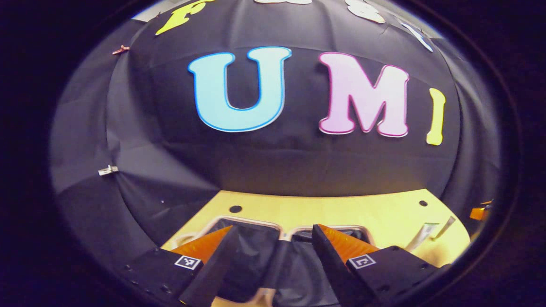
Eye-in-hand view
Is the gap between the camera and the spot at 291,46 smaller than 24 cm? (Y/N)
N
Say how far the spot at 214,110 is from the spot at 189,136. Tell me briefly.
Close to 16.5 cm.
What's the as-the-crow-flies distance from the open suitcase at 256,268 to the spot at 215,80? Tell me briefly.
Straight line: 59.4 cm.
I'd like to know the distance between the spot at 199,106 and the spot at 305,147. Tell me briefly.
roughly 38.7 cm
